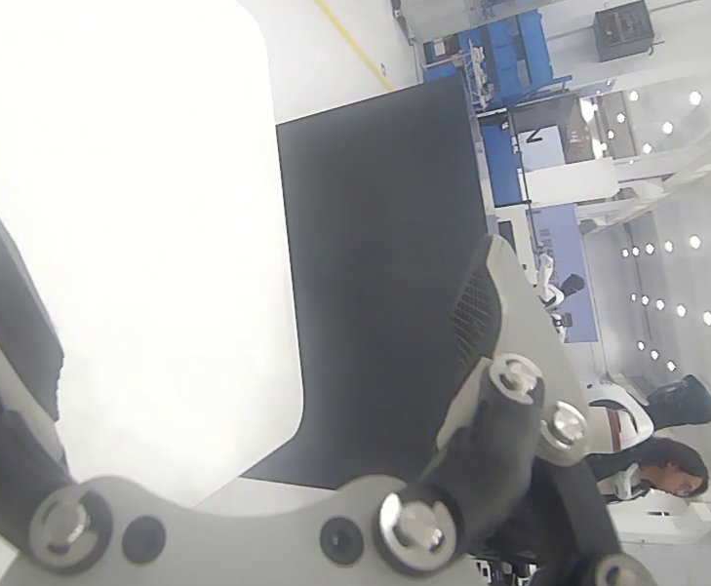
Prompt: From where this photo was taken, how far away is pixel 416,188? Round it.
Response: 87 cm

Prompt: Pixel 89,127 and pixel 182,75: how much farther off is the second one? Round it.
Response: 12 cm

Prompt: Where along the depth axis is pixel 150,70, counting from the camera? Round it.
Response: 41 cm

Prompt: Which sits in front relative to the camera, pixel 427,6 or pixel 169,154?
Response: pixel 169,154

